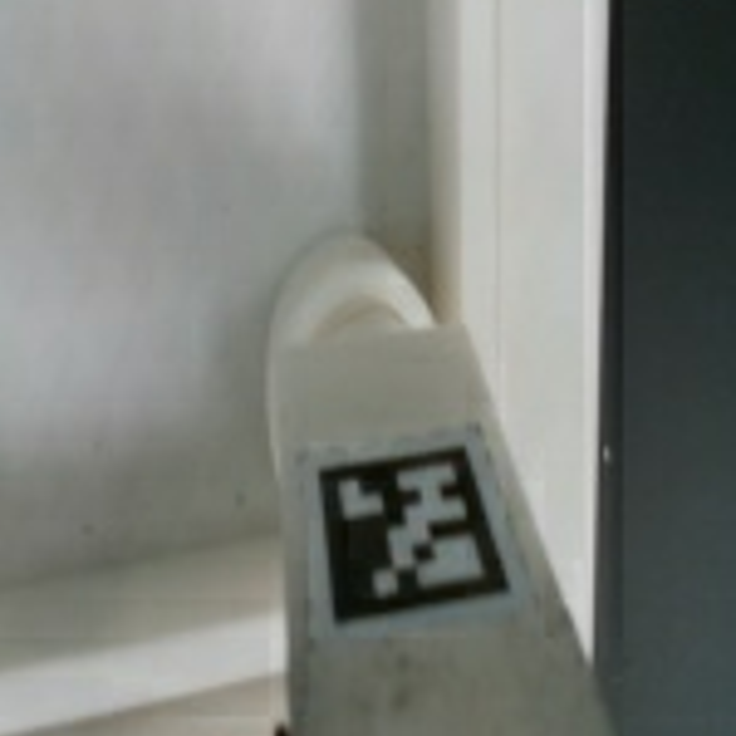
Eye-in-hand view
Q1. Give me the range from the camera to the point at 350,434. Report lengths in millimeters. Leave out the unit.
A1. 96

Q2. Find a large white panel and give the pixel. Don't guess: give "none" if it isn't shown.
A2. 85,247

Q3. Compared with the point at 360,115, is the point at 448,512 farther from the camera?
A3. No.

